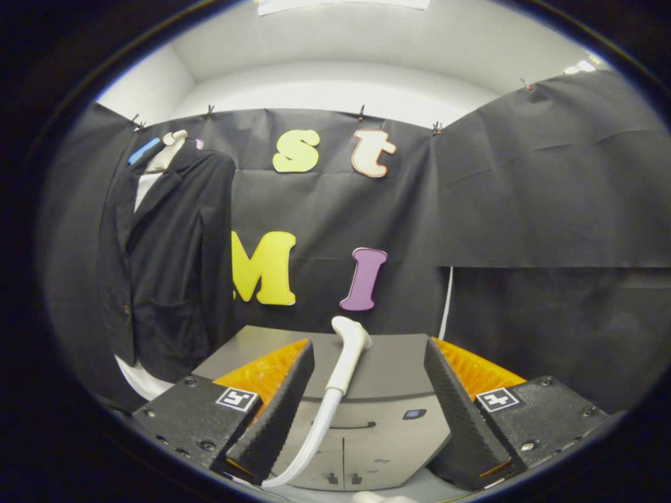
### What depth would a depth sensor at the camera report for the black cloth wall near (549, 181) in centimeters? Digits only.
32

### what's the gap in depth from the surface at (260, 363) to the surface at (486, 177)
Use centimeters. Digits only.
44

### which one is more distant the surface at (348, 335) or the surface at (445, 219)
surface at (445, 219)

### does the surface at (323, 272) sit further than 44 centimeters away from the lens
Yes

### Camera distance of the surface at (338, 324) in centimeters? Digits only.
46

